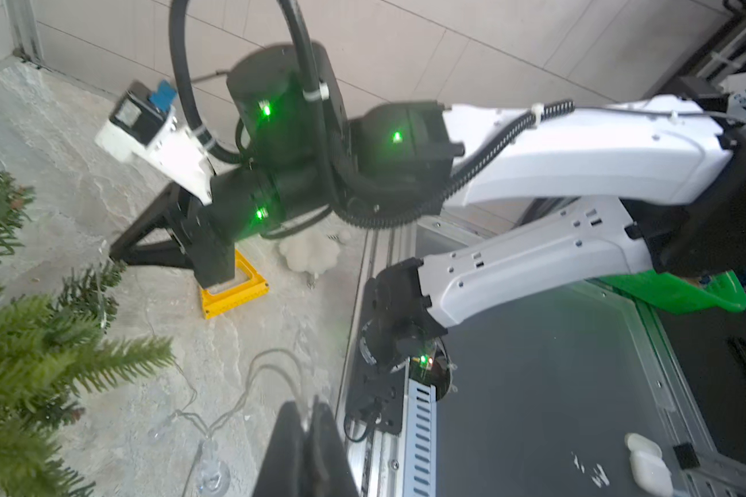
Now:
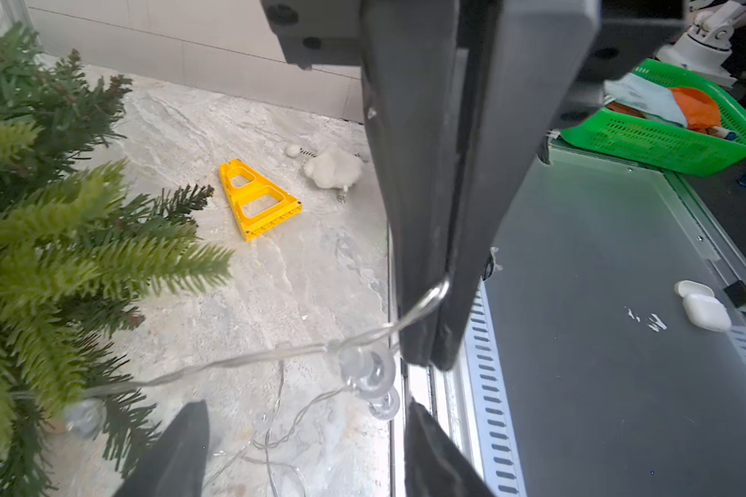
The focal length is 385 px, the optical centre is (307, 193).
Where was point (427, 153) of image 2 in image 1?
moved
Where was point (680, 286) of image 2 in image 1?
[630, 438]
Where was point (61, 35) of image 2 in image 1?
[65, 52]
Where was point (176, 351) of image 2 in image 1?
[107, 439]
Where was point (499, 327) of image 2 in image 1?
[442, 459]
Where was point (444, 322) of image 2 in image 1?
moved
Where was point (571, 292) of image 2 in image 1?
[521, 427]
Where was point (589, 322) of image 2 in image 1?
[533, 465]
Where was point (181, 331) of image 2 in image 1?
[117, 416]
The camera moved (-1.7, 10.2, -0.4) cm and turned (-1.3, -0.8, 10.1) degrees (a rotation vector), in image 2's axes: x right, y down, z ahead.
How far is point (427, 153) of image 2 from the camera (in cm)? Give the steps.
Match in image 1: it moved, so can't triangulate
Estimated depth ≈ 8.9 cm
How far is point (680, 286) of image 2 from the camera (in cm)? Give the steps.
Match in image 1: (630, 438)
Lens distortion: small, but non-square pixels can throw off triangulation
Estimated depth ≈ 54.5 cm
